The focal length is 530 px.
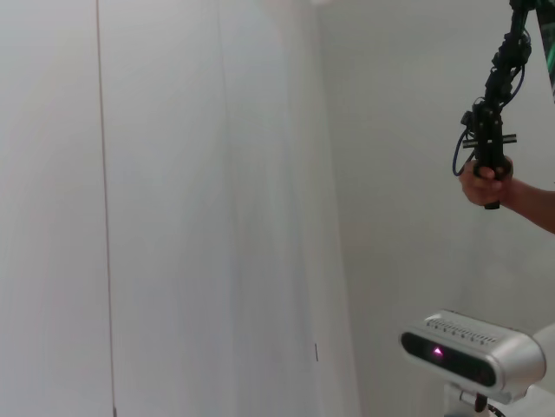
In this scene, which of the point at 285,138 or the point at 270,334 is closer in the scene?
the point at 270,334

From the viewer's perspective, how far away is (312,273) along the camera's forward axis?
1.31 m

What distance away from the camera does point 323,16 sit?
175.9cm

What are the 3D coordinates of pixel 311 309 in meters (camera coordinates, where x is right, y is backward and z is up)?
(0.095, -1.256, -0.235)

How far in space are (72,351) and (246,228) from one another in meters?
0.48

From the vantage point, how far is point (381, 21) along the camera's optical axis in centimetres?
167.0

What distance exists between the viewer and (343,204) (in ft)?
5.36

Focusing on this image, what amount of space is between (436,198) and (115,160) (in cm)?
109.2

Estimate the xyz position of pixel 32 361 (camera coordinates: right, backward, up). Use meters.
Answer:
(-0.224, -0.499, -0.141)

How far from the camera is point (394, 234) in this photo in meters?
1.56

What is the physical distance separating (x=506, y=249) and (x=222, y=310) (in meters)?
0.92

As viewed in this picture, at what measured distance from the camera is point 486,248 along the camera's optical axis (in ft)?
4.76

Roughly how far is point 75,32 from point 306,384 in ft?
2.76

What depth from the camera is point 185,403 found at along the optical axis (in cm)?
71.6

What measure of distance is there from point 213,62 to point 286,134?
0.36m

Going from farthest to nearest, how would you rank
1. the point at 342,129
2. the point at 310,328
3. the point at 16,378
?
the point at 342,129
the point at 310,328
the point at 16,378

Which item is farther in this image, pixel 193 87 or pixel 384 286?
pixel 384 286

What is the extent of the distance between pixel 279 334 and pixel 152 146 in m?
0.49

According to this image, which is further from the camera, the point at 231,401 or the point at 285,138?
the point at 285,138

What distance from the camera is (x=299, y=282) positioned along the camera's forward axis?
1.21 m

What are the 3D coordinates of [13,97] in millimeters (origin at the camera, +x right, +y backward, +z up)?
(-256, -529, 112)

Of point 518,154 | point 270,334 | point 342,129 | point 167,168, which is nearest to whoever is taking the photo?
point 167,168

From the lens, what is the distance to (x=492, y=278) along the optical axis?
4.705 ft
